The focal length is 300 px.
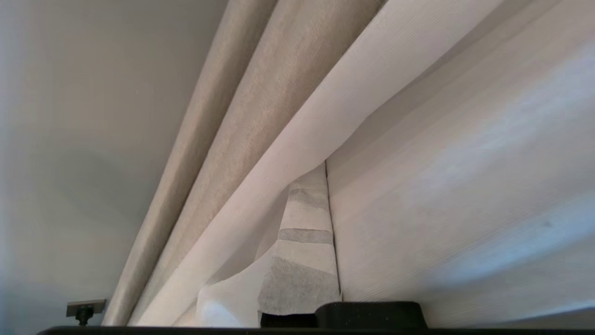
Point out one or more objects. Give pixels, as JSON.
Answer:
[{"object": "curtains", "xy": [287, 121]}]

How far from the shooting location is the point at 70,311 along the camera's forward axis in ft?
3.43
